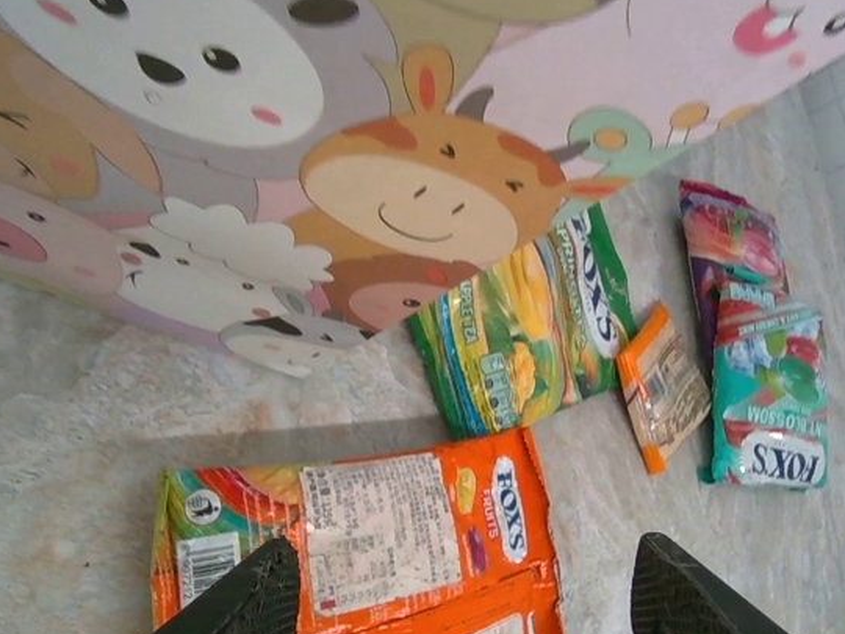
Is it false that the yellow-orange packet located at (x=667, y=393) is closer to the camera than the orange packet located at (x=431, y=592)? yes
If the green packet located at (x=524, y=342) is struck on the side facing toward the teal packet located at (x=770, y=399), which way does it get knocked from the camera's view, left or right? left
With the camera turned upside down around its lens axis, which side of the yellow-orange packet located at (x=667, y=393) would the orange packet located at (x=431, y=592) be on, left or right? right
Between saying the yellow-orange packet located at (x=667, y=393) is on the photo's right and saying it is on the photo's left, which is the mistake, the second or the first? the second
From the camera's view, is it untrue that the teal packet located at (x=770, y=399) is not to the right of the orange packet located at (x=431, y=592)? yes
